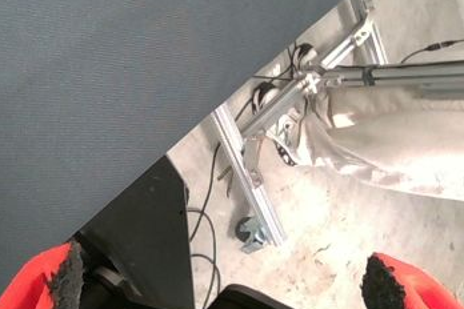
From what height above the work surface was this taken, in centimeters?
19.0 centimetres.
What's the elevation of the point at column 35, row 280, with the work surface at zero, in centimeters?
11.0 centimetres.
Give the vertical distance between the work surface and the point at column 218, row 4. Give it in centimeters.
0.0 centimetres.
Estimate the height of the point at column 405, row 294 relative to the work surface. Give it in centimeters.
14.8 centimetres.
